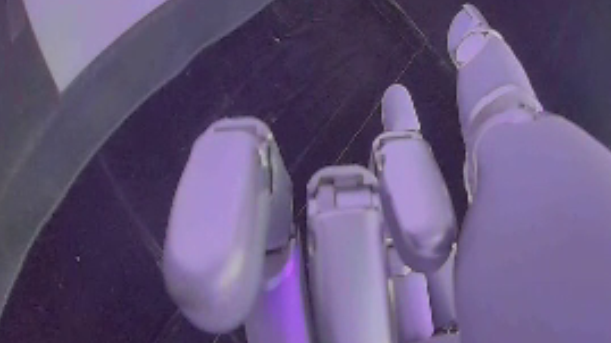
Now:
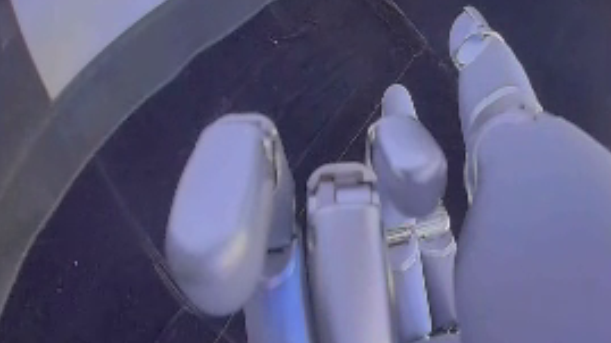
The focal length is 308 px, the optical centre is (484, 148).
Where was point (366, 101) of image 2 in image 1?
[367, 99]
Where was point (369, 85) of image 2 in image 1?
[369, 83]
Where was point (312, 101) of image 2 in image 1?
[313, 98]
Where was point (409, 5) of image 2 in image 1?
[410, 4]
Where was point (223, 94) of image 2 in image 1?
[225, 91]
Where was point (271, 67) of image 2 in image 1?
[272, 64]
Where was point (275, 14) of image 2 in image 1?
[277, 12]
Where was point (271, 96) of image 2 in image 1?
[272, 94]
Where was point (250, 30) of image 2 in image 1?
[252, 28]
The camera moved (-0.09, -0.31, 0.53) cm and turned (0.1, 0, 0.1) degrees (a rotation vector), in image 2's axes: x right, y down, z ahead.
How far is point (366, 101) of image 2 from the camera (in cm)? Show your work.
Match in image 1: (367, 99)
Lens distortion: too large to triangulate
Depth by eye ≈ 79.3 cm
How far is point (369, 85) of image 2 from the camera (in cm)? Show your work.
Match in image 1: (369, 83)
Lens distortion: too large to triangulate
Depth by eye ≈ 80.9 cm
